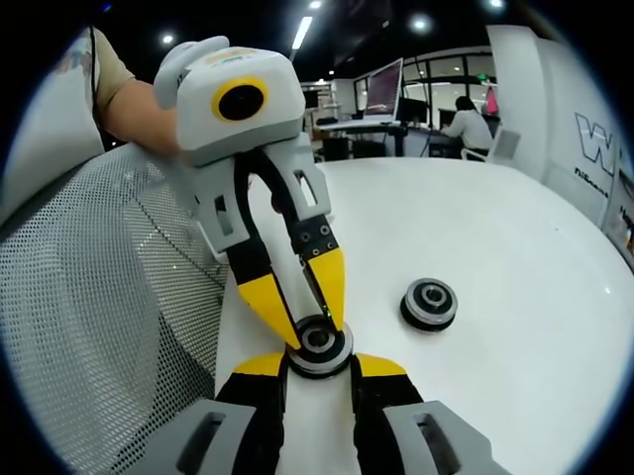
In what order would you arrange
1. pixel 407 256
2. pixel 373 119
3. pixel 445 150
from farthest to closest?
1. pixel 445 150
2. pixel 373 119
3. pixel 407 256

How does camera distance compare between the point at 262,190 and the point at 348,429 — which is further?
the point at 262,190

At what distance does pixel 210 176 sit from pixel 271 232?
0.16m

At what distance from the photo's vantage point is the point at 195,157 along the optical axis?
0.09 metres

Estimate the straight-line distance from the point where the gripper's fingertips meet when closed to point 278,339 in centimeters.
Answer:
3.7

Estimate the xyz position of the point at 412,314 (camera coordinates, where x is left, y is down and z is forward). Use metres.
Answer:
(-0.065, 0.043, 0.131)

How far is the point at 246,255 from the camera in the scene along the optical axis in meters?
0.11

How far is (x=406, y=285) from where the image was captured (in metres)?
0.17

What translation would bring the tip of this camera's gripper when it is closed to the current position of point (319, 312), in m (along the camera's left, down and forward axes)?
(0.004, -0.015, 0.033)

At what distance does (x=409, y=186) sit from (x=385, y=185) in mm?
48

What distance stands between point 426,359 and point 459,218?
23.2 cm

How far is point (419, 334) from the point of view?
0.13 meters

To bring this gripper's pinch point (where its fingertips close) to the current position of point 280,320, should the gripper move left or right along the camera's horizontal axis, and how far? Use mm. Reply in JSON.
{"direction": "left", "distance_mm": 25}

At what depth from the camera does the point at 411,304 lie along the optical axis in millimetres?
133

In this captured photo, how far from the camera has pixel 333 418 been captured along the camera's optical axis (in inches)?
3.63

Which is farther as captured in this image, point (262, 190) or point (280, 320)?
point (262, 190)

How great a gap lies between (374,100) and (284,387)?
35.24 inches

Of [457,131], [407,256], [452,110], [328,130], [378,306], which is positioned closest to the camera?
[378,306]

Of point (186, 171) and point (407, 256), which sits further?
point (407, 256)

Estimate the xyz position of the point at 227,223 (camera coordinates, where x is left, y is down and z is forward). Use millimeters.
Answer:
(52, -16, 110)

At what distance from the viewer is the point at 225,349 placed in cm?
13.4

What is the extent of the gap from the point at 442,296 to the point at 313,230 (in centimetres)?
10.3

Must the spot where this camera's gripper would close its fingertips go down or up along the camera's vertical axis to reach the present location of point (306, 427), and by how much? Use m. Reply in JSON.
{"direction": "down", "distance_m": 0.038}

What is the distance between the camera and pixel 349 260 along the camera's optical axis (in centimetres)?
20.5

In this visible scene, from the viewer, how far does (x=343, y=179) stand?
0.41 metres

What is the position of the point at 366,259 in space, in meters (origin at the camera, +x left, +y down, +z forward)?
(-0.046, 0.008, 0.204)

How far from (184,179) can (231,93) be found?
6.2 centimetres
